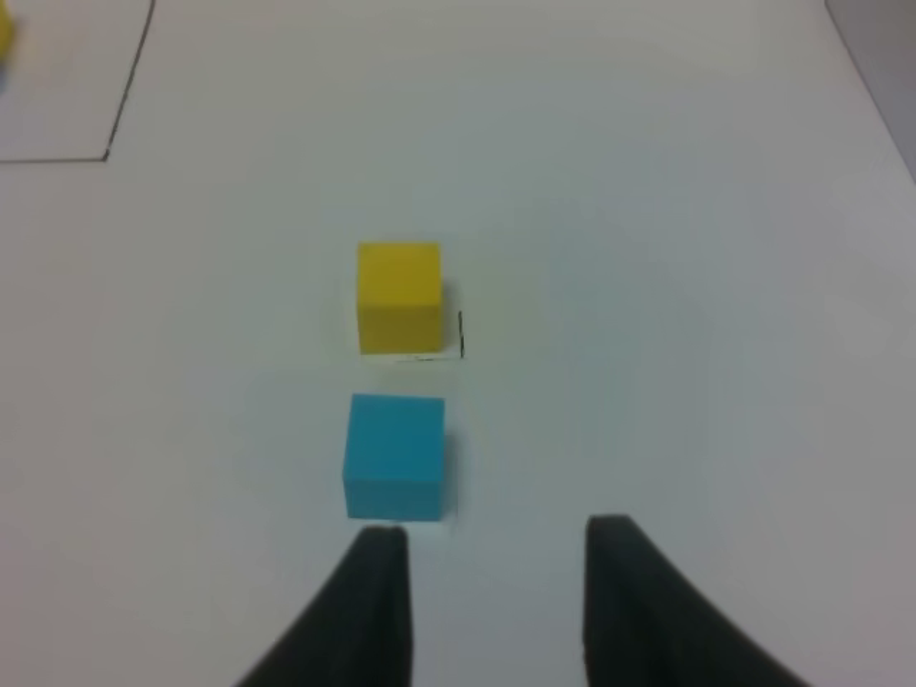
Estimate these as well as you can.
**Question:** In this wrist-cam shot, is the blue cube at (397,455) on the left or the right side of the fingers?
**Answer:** left

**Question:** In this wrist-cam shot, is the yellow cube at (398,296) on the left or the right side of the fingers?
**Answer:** left

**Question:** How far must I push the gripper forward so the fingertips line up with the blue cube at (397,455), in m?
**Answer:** 0.220 metres in the pointing direction.

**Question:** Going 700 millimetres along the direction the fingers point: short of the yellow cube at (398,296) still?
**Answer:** No.

